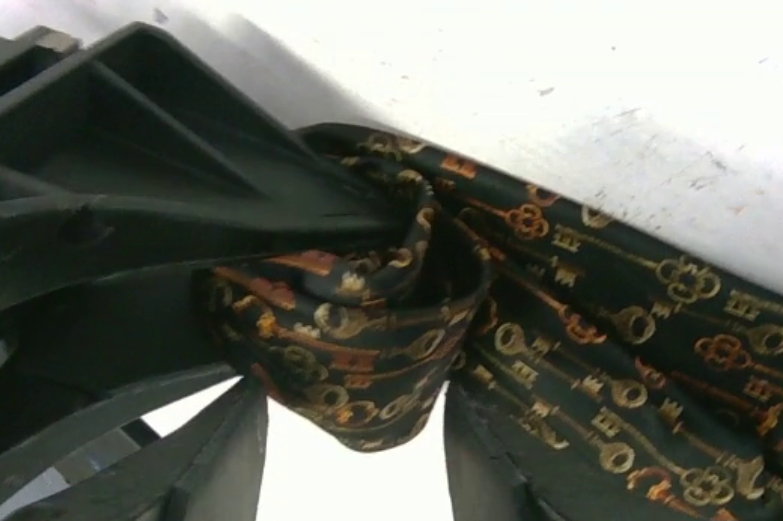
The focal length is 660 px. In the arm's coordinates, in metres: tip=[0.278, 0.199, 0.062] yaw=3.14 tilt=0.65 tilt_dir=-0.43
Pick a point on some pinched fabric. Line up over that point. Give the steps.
Pinched fabric: at (711, 393)
Going straight down, the gripper lands at: (353, 393)
Error right in the picture ~ 0.068 m
Error up in the picture ~ 0.006 m
Picture right, in the arm's axes = (cos(yaw), sin(yaw)) = (cos(3.14), sin(3.14)) = (-1.000, 0.002)
Picture up, in the arm's axes = (-sin(yaw), cos(yaw)) = (-0.002, -1.000)
Move = error right * picture right + error up * picture up = 0.068 * (-1.000, 0.002) + 0.006 * (-0.002, -1.000) = (-0.068, -0.006) m
New position = tip + move = (0.278, 0.199) + (-0.068, -0.006) = (0.210, 0.193) m
Length of the move = sqrt((-0.068)**2 + (-0.006)**2) = 0.068 m
Lined up to begin with (within 0.02 m)? 0.068 >= 0.02, so no
